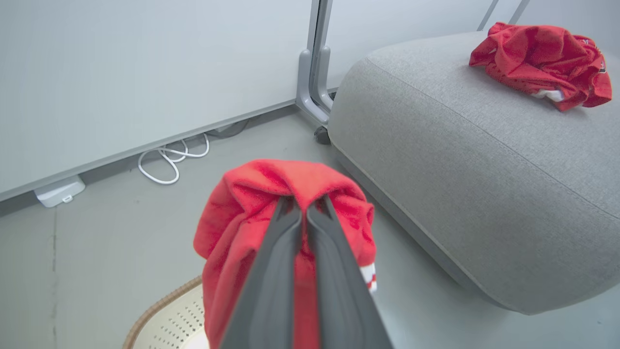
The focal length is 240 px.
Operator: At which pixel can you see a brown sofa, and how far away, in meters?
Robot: no brown sofa visible
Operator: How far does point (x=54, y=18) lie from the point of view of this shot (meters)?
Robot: 0.363
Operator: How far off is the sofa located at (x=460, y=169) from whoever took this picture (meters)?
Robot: 0.365
